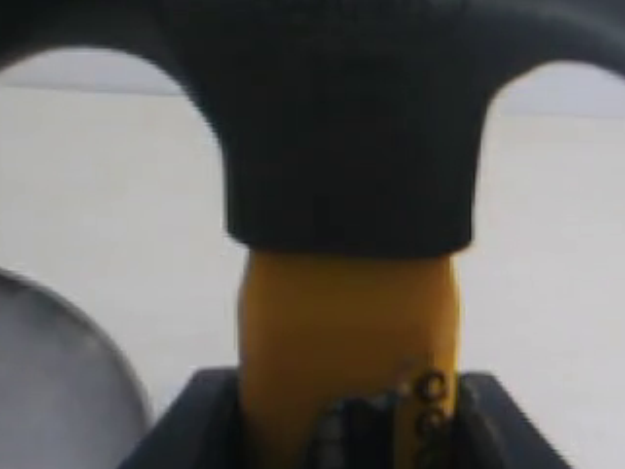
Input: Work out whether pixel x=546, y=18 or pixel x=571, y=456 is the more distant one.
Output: pixel x=571, y=456
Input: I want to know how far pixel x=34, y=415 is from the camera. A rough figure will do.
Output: 42 cm
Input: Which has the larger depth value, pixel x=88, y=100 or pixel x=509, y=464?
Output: pixel x=88, y=100
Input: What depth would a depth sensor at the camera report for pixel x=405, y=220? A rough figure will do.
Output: 9 cm
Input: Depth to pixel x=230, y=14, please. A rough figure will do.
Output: 8 cm
